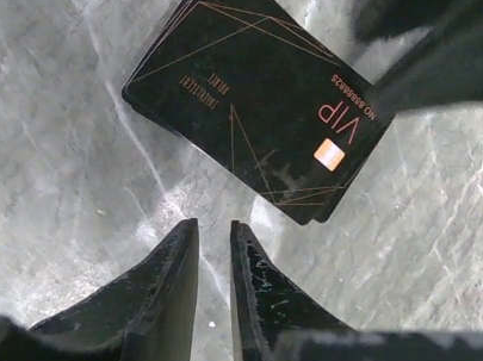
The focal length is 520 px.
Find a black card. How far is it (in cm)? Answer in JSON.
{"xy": [237, 82], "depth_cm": 17.4}
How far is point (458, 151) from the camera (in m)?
0.219
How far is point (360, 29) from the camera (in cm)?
17.9
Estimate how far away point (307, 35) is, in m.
0.178
